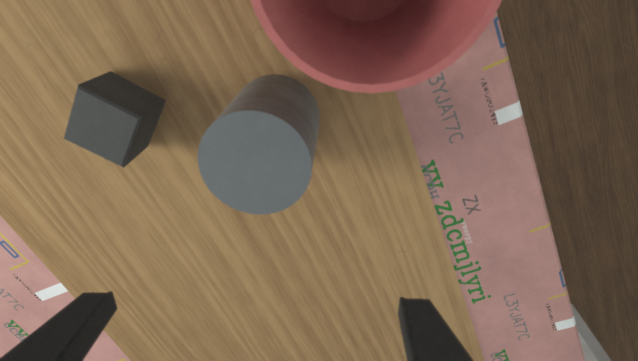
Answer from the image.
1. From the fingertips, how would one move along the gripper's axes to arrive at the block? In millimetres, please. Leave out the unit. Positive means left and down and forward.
(88, -24, 102)
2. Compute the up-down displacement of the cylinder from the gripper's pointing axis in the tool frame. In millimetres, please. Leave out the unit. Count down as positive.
-23
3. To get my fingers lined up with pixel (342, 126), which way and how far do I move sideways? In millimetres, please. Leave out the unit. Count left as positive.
-29
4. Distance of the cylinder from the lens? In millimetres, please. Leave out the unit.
167
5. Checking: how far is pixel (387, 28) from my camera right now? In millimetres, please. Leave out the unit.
181
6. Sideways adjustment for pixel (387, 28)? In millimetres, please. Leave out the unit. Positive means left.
-47
